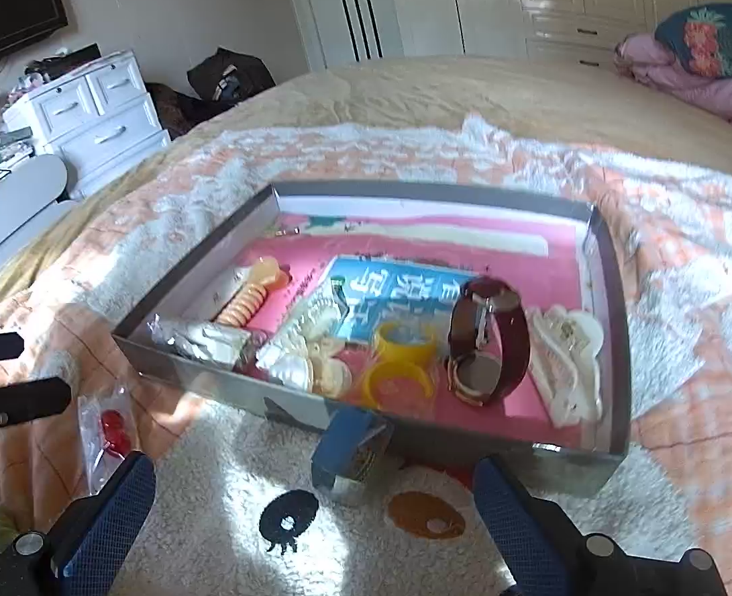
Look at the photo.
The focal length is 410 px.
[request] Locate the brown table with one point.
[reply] brown table not found
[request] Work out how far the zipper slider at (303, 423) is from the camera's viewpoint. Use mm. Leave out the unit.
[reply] not in the image
[request] how far away is the blue booklet from the camera in this shot
Use mm. Leave out the unit.
[reply] 275
[request] Please report the distance between the lens and the grey box at (196, 266). Use mm. Leave out the unit.
[reply] 311
[request] Give the pixel coordinates of the tray.
[reply] (611, 333)
